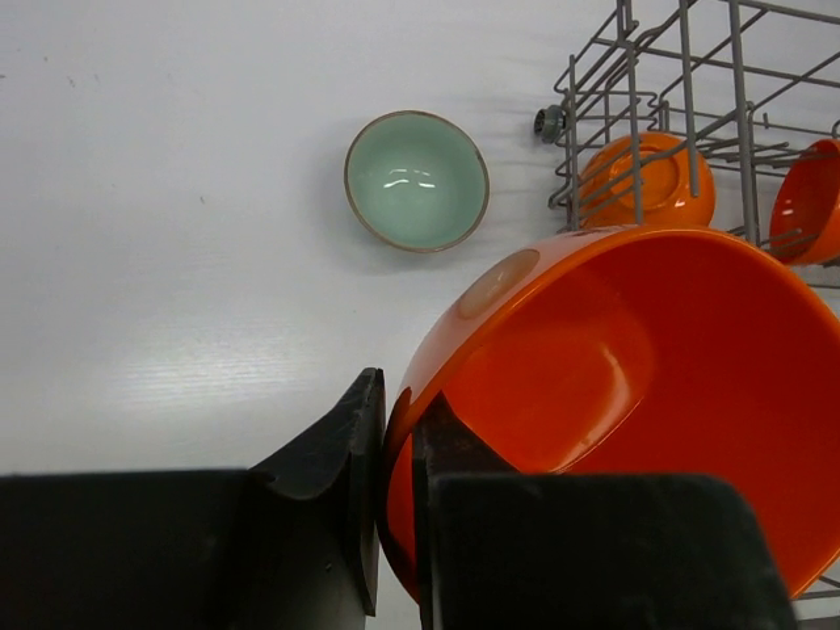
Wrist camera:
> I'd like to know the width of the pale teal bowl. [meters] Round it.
approximately 0.12 meters
